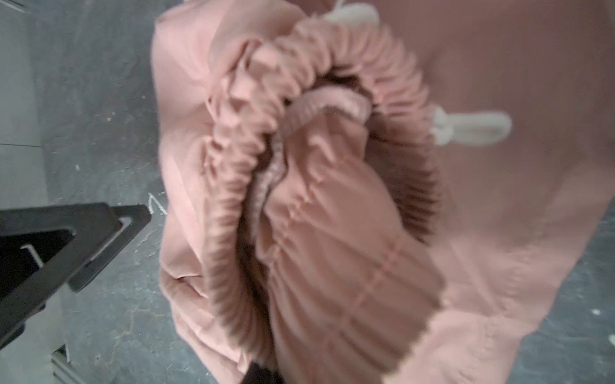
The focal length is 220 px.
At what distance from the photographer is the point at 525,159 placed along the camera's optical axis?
110mm

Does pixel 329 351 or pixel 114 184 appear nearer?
pixel 329 351

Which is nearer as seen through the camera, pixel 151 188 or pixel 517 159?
pixel 517 159

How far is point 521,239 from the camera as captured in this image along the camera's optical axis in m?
0.113

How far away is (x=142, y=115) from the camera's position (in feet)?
0.835

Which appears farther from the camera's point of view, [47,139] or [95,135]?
[47,139]

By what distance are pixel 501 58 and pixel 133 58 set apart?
0.339 metres

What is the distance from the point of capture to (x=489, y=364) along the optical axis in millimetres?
126

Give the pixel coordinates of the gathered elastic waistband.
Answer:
[332, 249]

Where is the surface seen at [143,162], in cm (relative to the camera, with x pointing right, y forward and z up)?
(-18.8, 26.3, 3.2)

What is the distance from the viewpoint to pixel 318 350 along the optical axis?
6.2cm

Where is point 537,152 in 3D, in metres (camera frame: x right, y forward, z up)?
(0.120, 0.108, 0.018)

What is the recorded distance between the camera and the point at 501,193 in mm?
115

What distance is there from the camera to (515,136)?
11.0cm

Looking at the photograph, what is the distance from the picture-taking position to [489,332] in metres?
0.123

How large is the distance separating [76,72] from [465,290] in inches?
19.88

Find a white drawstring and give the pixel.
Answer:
(472, 128)

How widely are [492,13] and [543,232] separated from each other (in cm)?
10.7

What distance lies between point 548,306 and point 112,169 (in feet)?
1.419
